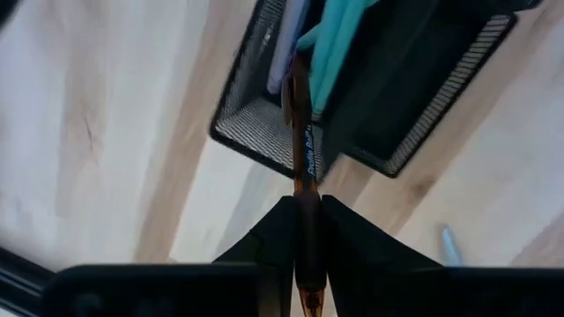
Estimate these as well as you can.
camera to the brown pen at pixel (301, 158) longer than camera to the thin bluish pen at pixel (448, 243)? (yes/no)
no

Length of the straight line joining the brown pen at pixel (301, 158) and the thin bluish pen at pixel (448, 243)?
approx. 18.9 cm

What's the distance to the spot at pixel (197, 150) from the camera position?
approx. 23.9 cm

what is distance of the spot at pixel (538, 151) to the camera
approx. 19.4 cm

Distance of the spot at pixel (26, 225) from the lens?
approx. 31.1 cm

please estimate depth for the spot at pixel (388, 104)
approx. 19.7 cm

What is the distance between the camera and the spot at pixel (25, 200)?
approx. 29.6 cm

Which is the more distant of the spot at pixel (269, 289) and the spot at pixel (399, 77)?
the spot at pixel (399, 77)

